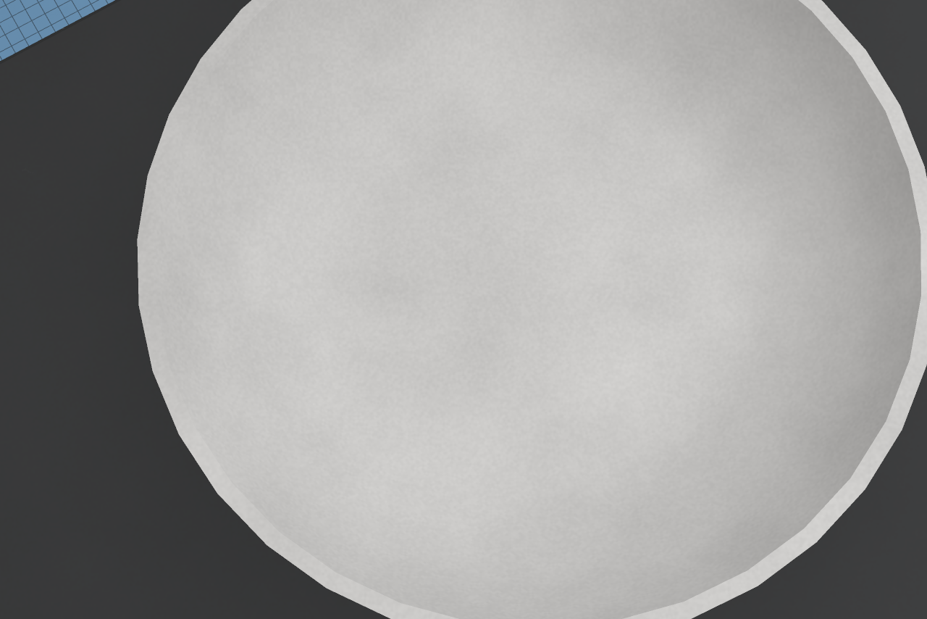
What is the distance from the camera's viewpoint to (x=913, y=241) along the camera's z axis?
0.249 meters

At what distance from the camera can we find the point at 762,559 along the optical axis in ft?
0.762

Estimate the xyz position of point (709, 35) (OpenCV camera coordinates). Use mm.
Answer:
(48, -54, 274)

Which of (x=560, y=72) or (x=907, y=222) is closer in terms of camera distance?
(x=907, y=222)

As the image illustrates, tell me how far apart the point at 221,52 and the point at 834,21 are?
0.378ft

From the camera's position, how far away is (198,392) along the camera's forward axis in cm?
24.7

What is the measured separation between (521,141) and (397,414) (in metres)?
0.061

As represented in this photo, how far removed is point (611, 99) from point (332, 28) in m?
0.058

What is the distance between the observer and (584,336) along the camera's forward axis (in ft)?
0.880

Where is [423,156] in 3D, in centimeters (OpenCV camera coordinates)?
(-0.8, -3.1, 28.0)

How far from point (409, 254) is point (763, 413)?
7.4 centimetres

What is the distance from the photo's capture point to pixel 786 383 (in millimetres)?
258

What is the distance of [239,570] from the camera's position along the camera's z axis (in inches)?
10.27

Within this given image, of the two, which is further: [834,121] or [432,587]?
[834,121]

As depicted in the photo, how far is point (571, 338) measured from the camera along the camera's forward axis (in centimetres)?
26.8

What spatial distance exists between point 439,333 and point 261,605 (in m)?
0.061

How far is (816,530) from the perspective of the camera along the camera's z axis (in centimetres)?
23.4

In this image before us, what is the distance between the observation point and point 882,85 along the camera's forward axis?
0.257 metres

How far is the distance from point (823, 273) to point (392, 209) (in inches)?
3.31

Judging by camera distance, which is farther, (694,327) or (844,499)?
(694,327)

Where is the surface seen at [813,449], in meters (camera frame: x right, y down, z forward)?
(0.062, 0.025, 0.247)
